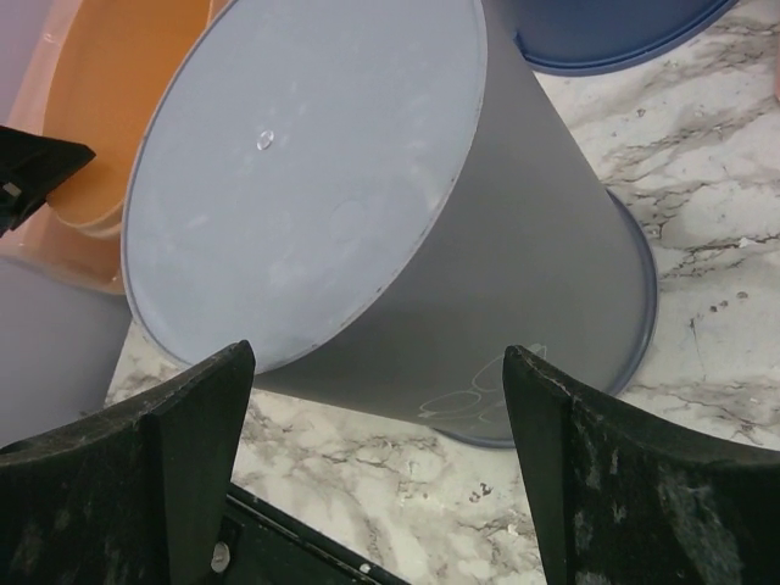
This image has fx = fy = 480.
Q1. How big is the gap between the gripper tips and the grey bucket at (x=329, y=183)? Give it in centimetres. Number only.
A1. 6.4

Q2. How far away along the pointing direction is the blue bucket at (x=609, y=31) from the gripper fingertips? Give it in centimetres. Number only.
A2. 32.7

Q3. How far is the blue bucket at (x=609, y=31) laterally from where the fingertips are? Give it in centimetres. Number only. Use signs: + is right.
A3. +18.2

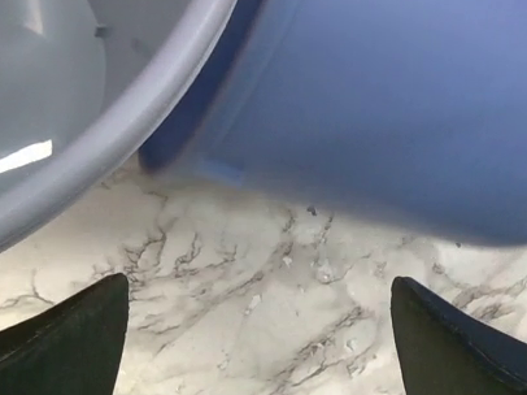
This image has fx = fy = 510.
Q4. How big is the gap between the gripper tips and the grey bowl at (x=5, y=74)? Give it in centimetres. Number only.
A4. 28.1

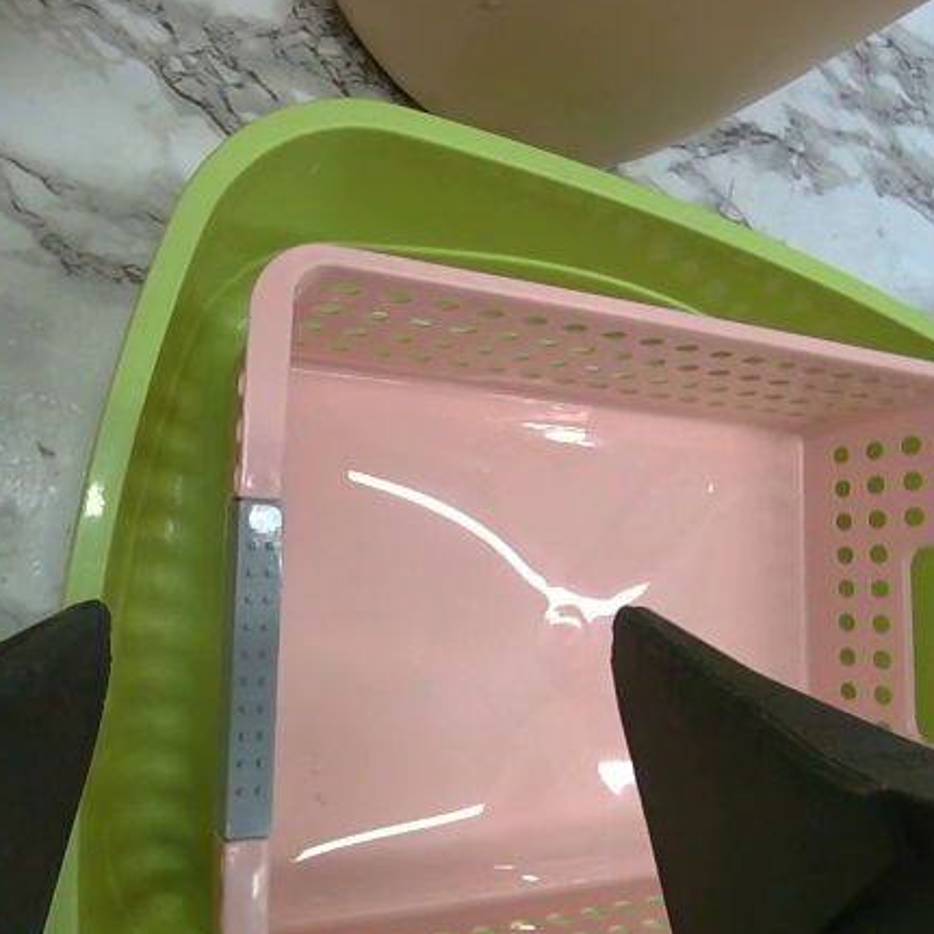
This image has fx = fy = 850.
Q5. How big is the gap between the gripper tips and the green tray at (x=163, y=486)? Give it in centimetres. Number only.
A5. 14.1

